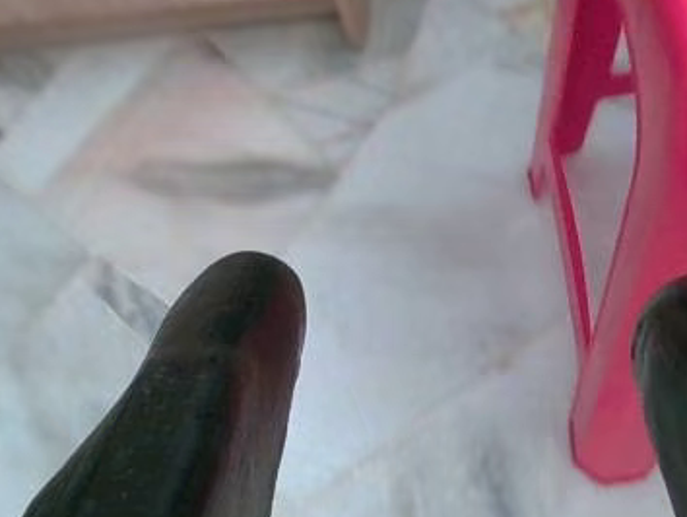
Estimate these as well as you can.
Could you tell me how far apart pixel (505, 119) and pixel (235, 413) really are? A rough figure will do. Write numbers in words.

Eight hundred thirty-five millimetres.

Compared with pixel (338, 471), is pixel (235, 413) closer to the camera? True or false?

True.

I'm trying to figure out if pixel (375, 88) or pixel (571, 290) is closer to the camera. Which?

Pixel (571, 290).

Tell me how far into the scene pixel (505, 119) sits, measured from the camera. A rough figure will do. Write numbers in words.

Eight hundred sixty-five millimetres.

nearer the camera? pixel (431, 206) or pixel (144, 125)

Pixel (431, 206).

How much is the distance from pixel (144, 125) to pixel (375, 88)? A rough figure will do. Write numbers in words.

Two hundred eighty-two millimetres.

